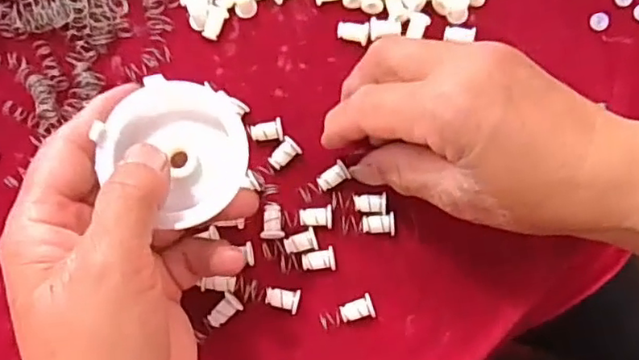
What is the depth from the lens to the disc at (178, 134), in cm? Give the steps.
Edge pixels: (94, 153), (249, 153)
Real size across the line of sight ≈ 6.2 cm
Size in the image = 249 - 94 = 155 px
Focal length ≈ 590 px
Distance = focal length · real size / size in the image = 590 · 6.2 / 155 = 23.6 cm
